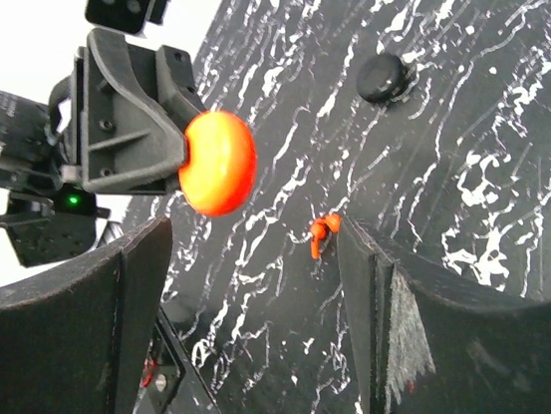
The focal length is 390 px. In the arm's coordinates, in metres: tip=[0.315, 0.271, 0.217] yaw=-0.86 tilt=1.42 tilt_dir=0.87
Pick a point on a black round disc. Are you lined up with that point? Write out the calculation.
Black round disc: at (382, 74)
Spot straight below the gripper: (465, 290)
Offset right in the image ~ -0.021 m
Offset up in the image ~ 0.198 m
Image right, in the arm's axes = (cos(yaw), sin(yaw)) = (cos(-0.86), sin(-0.86)) = (0.652, -0.758)
Image up, in the arm's axes = (-sin(yaw), cos(yaw)) = (0.758, 0.652)
Move = offset right * image right + offset up * image up = -0.021 * (0.652, -0.758) + 0.198 * (0.758, 0.652) = (0.136, 0.145) m
Goal = tip + move = (0.315, 0.271) + (0.136, 0.145) = (0.451, 0.416) m
Length of the move = sqrt(0.136**2 + 0.145**2) = 0.199 m
Lined up (within 0.02 m)? 0.199 >= 0.02, so no
